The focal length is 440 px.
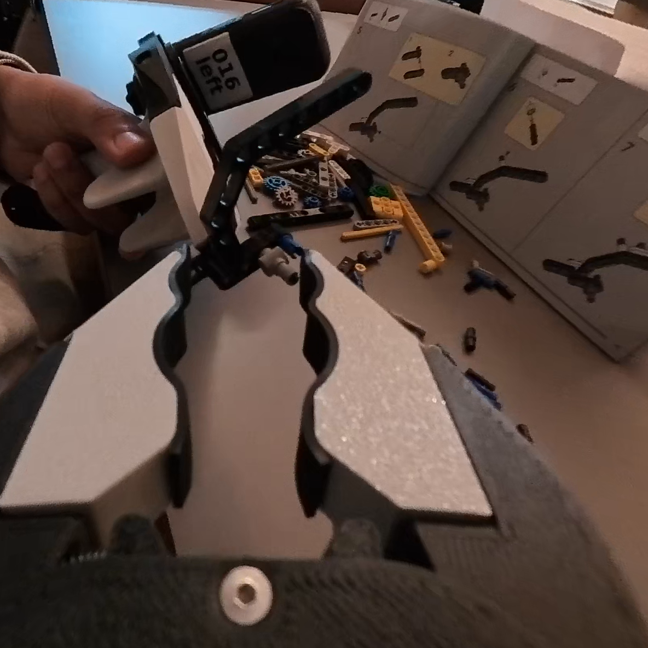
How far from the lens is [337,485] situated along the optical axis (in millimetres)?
74

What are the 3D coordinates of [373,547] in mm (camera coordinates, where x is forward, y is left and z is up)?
(63, -5, -29)

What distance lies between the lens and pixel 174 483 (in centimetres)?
7.2

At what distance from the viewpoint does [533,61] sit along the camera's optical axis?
0.33m

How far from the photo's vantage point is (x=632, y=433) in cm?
27.0

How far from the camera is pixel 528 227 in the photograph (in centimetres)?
33.8

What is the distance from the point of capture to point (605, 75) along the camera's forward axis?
300mm

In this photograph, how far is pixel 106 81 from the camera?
1.266 feet

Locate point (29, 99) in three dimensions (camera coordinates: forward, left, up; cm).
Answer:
(18.8, 14.8, 11.2)

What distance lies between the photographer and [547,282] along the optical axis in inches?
13.02

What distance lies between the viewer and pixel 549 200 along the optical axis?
0.33 meters

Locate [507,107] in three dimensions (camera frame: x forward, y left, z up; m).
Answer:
(0.344, -0.130, 0.163)
